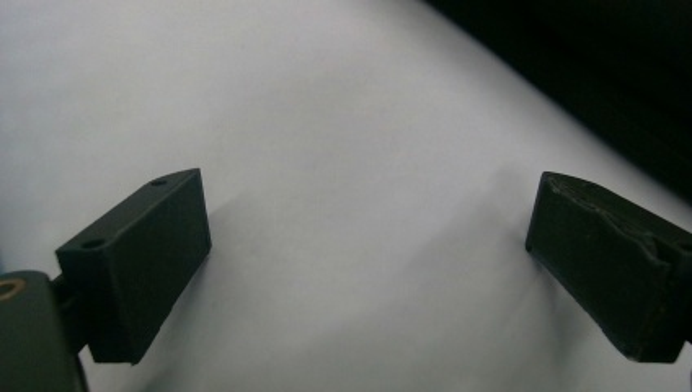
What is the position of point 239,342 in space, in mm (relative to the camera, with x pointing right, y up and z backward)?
(-27, -37, -90)

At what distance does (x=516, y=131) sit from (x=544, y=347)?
67mm

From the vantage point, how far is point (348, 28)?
13.6 centimetres

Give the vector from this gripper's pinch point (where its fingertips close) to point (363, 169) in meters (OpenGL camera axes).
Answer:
(0.001, 0.004, -0.003)

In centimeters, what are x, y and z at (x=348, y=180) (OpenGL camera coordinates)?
(0.1, 0.5, -10.9)

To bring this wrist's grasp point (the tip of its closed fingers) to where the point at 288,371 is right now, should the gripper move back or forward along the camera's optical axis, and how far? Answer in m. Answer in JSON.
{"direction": "back", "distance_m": 0.020}

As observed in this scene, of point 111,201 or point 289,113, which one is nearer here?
point 111,201

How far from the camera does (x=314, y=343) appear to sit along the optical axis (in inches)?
3.54

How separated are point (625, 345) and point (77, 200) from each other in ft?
0.452

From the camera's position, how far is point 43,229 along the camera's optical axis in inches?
3.95

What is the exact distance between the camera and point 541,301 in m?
0.095

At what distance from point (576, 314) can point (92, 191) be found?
140 millimetres

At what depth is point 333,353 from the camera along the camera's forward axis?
0.292 feet

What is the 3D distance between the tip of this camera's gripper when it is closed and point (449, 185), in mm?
27

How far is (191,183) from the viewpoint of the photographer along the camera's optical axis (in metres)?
0.081

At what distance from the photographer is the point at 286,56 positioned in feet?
0.424

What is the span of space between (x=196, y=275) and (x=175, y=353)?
0.020 m

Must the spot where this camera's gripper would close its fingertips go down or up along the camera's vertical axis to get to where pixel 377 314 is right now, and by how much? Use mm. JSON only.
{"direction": "down", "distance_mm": 36}

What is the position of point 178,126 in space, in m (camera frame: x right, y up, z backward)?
(-0.055, 0.023, -0.116)

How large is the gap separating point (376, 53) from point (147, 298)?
0.108 meters

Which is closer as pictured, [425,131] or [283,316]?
[283,316]

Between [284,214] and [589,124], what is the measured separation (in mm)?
107

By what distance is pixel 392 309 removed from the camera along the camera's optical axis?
0.307 feet

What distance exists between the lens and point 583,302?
7.4 centimetres
